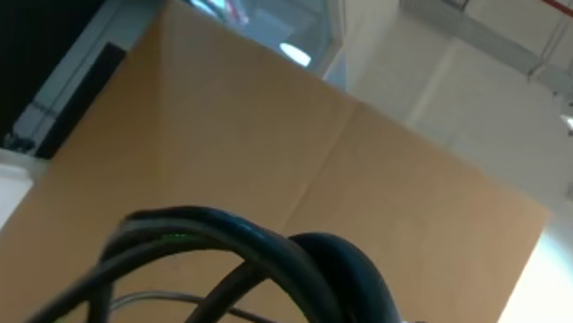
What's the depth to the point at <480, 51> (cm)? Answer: It's about 339.5 cm away.
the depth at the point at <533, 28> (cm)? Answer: It's about 308.8 cm away.
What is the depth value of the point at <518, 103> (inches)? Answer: The camera is 131.7 in from the point at <518, 103>.
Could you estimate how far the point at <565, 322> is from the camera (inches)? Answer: Depth: 124.5 in.
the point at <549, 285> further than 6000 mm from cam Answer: No.
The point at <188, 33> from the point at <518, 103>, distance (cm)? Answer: Roughly 280.7 cm.
